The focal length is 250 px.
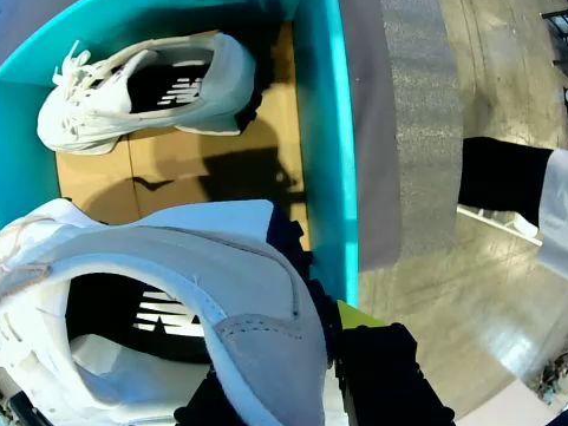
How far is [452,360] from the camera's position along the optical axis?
1.651m

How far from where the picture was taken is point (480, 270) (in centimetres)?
136.0

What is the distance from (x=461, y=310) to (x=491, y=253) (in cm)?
50.6

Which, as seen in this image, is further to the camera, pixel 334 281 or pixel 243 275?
pixel 334 281

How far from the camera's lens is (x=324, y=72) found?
15.3 centimetres

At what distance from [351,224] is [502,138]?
170.7 cm

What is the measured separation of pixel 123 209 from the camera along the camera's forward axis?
272mm

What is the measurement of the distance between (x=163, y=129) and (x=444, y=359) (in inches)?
98.46

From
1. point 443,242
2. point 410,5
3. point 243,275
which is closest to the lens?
point 243,275

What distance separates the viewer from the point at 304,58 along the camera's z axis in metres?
0.202

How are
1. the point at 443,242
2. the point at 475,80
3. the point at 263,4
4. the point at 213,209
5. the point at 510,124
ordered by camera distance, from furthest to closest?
1. the point at 510,124
2. the point at 475,80
3. the point at 443,242
4. the point at 263,4
5. the point at 213,209

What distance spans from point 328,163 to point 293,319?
0.423ft

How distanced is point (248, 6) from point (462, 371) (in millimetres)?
3146

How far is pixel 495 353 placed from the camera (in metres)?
1.820

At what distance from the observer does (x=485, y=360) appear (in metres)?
1.820

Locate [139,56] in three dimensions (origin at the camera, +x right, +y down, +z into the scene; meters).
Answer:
(-0.119, -0.121, 0.145)

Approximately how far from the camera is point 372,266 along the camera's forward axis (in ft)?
1.078

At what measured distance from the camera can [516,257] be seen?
1.400 m

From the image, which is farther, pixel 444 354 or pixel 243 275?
pixel 444 354

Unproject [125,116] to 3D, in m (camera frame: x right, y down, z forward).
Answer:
(-0.125, -0.072, 0.154)

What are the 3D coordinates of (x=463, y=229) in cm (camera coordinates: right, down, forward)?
(108.6, 11.0, 123.8)

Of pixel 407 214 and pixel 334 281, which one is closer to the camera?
pixel 334 281

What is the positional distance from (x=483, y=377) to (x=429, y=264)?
269.4cm
